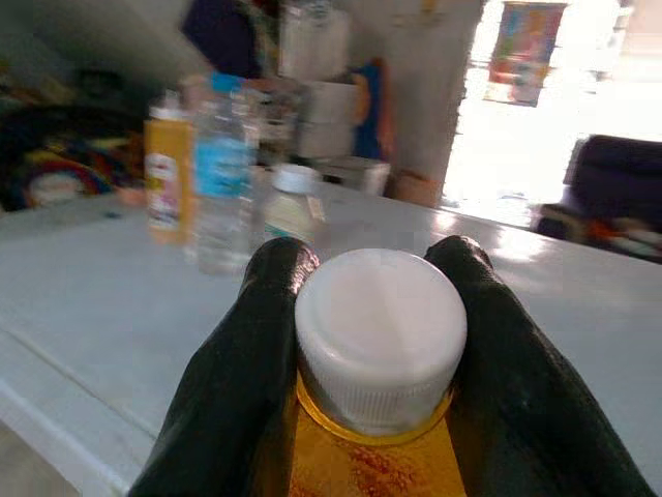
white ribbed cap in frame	Yes
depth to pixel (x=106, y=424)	25 centimetres
